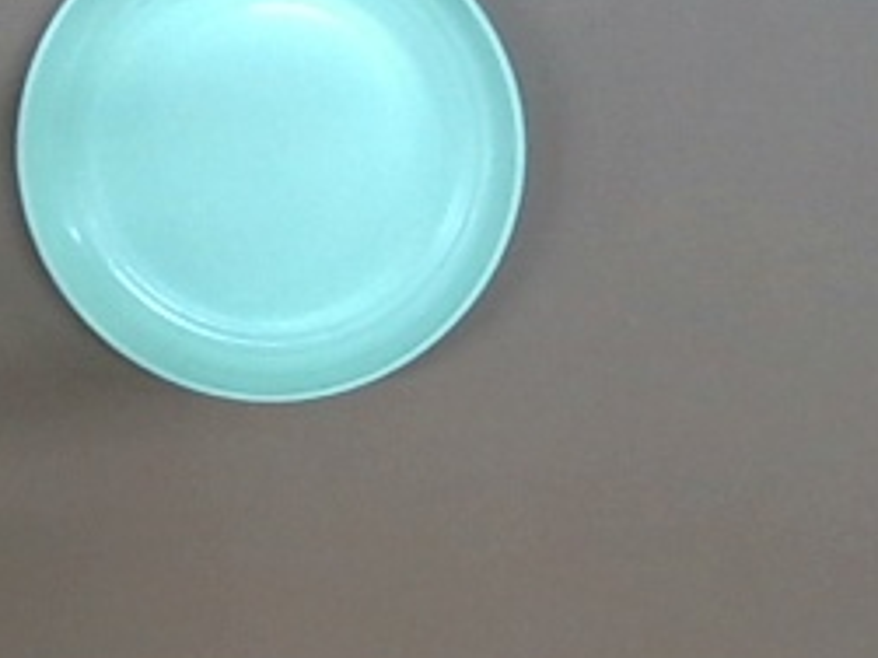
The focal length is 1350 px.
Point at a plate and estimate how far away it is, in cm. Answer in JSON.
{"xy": [271, 120], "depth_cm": 54.0}
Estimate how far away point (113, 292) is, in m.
0.553
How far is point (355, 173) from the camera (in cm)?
54.8
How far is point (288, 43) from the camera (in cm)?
53.0
